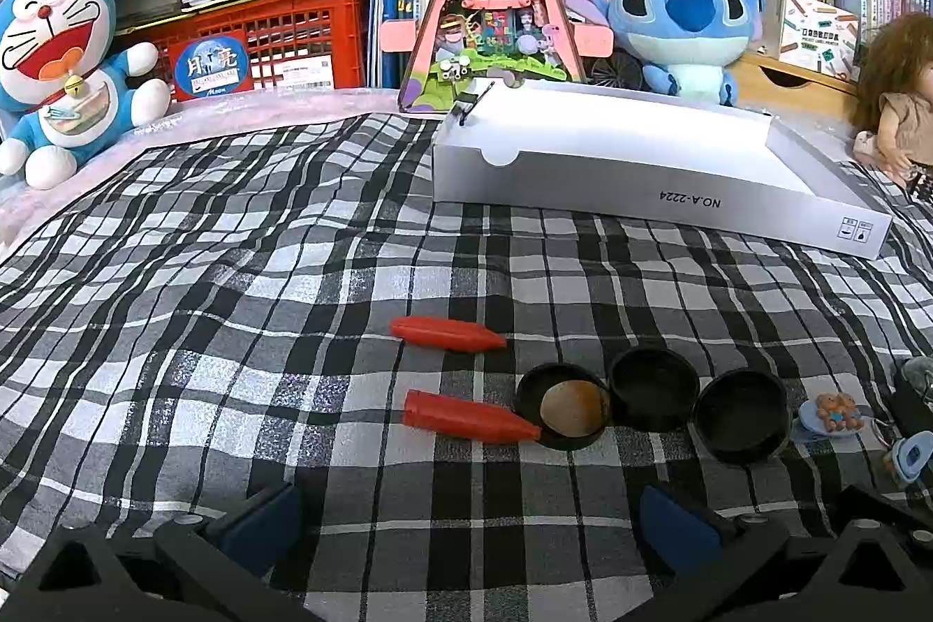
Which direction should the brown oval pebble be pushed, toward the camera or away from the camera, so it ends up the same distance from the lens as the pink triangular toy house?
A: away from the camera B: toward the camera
A: away from the camera
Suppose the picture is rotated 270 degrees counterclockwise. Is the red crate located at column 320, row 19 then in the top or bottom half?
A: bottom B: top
B: top
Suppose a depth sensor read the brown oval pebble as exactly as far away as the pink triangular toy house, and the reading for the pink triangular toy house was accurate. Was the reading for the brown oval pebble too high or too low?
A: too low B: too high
B: too high
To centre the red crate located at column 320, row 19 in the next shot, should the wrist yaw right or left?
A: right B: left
B: left
